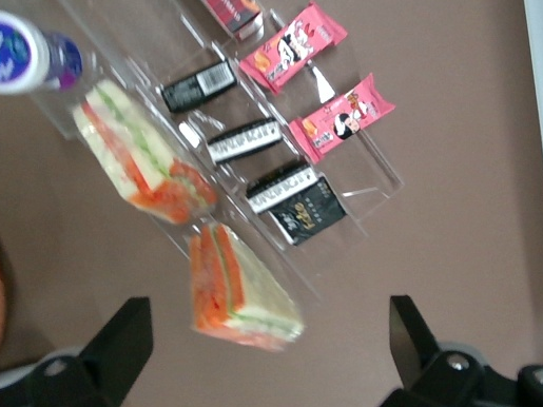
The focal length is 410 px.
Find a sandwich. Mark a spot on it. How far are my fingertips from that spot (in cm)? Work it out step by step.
Where the fingertips would meet: at (274, 300), depth ≈ 15.5 cm
Sandwich: at (240, 292), depth ≈ 31.1 cm
Forward = object depth − fingertip depth = 31.1 − 15.5 = 15.6 cm
Right of the fingertips ≈ -3.6 cm
Down from the fingertips ≈ 4.8 cm
Distance = √(forward² + right² + down²) = √(15.6² + (-3.6)² + 4.8²) = 16.7 cm
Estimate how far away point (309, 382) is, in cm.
60.0
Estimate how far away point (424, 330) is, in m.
0.113
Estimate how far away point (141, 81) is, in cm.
50.6
